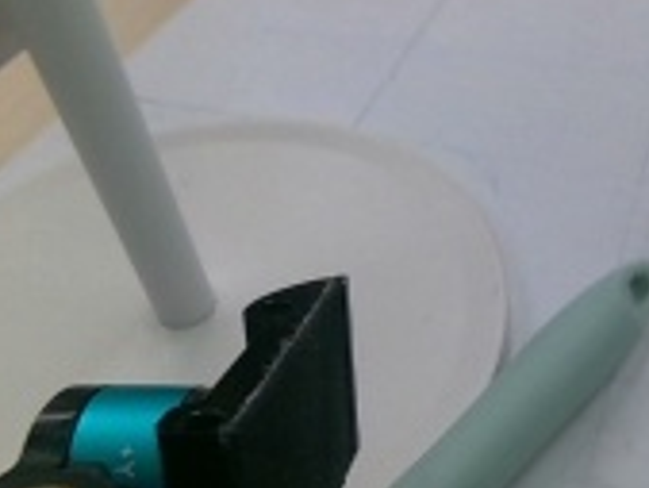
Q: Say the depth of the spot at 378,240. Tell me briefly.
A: That's 11.7 inches.
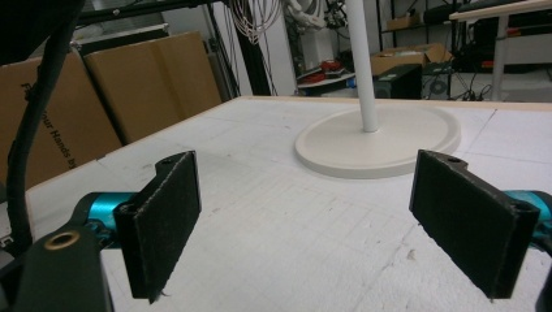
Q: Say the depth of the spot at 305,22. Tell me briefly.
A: That's 117.0 inches.
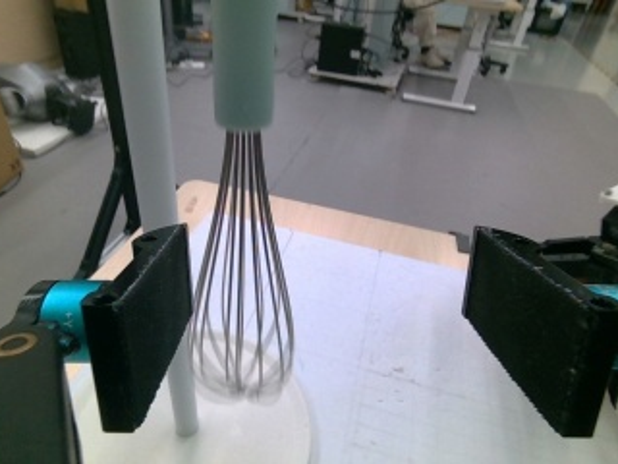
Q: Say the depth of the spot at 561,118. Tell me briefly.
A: That's 119.6 inches.
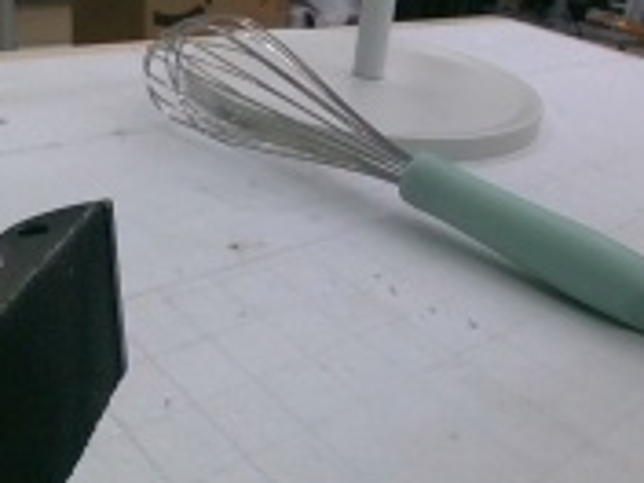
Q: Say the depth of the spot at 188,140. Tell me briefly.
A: That's 14.9 inches.
